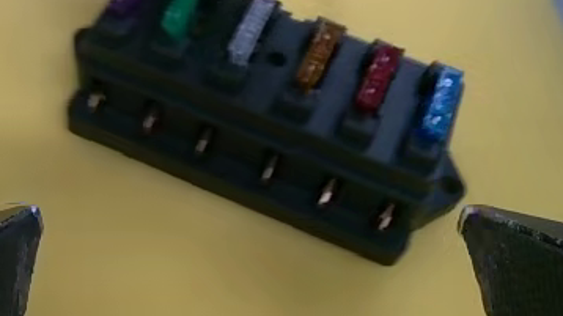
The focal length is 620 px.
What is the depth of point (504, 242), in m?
0.090
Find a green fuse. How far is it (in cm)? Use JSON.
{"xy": [180, 14], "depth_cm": 14.9}
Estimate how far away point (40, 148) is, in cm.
16.5
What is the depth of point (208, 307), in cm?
14.7
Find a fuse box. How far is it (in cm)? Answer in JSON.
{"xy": [309, 123], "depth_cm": 14.6}
